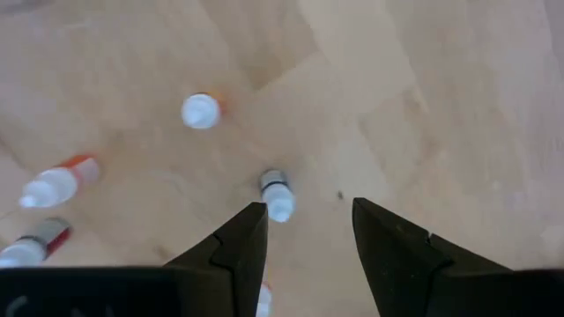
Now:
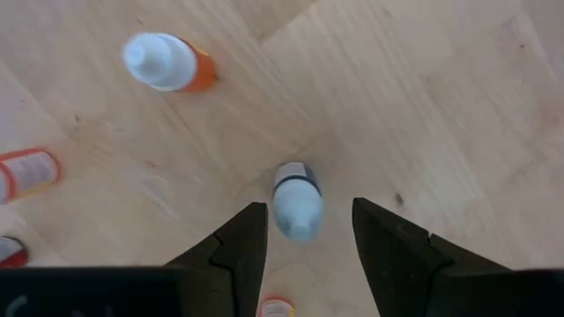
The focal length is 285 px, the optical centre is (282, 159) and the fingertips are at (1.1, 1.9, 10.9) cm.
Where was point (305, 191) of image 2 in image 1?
[283, 192]
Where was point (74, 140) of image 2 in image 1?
[115, 149]
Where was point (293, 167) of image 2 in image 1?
[274, 174]
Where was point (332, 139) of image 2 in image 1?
[299, 155]
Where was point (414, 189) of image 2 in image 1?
[350, 189]
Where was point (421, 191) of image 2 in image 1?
[355, 190]
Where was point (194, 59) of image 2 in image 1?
[218, 106]
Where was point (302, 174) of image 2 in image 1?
[280, 180]
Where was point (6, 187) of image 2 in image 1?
[76, 185]
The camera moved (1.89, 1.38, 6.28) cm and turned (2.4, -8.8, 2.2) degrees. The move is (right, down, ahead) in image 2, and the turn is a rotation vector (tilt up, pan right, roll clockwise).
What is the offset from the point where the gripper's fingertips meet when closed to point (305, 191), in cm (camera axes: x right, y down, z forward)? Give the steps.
Match in image 1: (283, 192)
Lens distortion: small
With the camera's turn undone = (283, 192) rotated by (-2.4, 8.8, -2.2) degrees = (329, 204)
Parallax in x = 329 - 305 = 24 px
Pixels from centre = 329 - 282 = 47 px
Depth = (focal length · move right - pixels from centre · move ahead) / parallax = (285 · 1.89 - 47 · 6.28) / 24 = (538.65 - 295.16) / 24 = 243.49 / 24 = 10.1 cm
Right of the camera = (x - centre x) · depth / focal length = (305 - 282) · 10.1 / 285 = 0.8 cm
Down from the camera = (y - centre y) · depth / focal length = (191 - 159) · 10.1 / 285 = 1.1 cm
Offset = (right, down, depth) - fingertips = (0.8, 1.1, 10.1) - (1.1, 1.9, 10.9) = (-0.3, -0.8, -0.8) cm
If I closed now, would that point be between the fingertips? yes
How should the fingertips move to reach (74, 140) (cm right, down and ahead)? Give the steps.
Match in image 1: (115, 149)
Lens distortion: small
With the camera's turn undone = (115, 149) rotated by (-2.4, 8.8, -2.2) degrees = (169, 166)
Parallax in x = 169 - 74 = 95 px
Pixels from centre = 169 - 282 = -113 px
Depth = (focal length · move right - pixels from centre · move ahead) / parallax = (285 · 1.89 - (-113) · 6.28) / 95 = (538.65 - (-709.64)) / 95 = 1248.29 / 95 = 13.1 cm
Right of the camera ≈ -9.7 cm
Down from the camera ≈ -0.9 cm
Offset = (right, down, depth) - fingertips = (-9.7, -0.9, 13.1) - (1.1, 1.9, 10.9) = (-10.8, -2.8, 2.2) cm
If I closed now, would that point be between the fingertips? no
